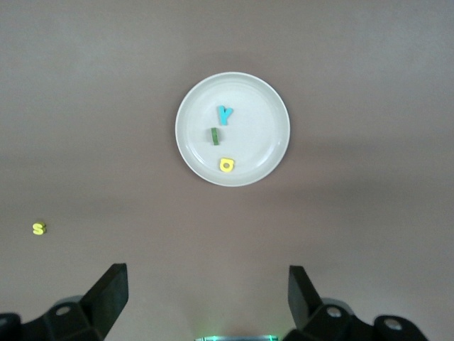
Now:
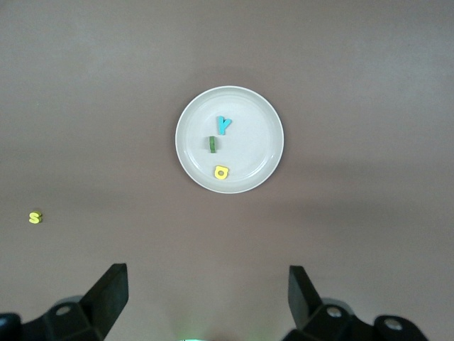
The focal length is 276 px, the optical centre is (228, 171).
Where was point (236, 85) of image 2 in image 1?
[235, 71]
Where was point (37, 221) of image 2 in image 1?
[41, 232]
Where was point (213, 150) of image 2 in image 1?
[216, 143]
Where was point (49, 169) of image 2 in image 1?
[47, 177]
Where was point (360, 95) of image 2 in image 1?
[366, 70]
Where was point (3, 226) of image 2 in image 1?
[7, 239]
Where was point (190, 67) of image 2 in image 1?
[184, 56]
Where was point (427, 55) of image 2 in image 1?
[437, 19]
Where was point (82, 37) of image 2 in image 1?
[66, 34]
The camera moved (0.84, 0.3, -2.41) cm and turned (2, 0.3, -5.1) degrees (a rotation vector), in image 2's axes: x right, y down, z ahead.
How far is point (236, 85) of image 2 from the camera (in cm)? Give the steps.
Same point in image 1: (235, 71)
Lens distortion: small
With the camera's turn undone = (235, 71) rotated by (-2, -0.3, 5.1) degrees = (242, 83)
Shift in x = 242 - 236 = 6 px, too small to triangulate
Depth ≈ 49.8 cm
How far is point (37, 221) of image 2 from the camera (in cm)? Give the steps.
Same point in image 1: (41, 232)
Lens distortion: small
With the camera's turn undone = (41, 232) rotated by (-2, -0.3, 5.1) degrees = (32, 225)
Shift in x = 32 - 37 = -5 px, too small to triangulate
Depth ≈ 56.3 cm
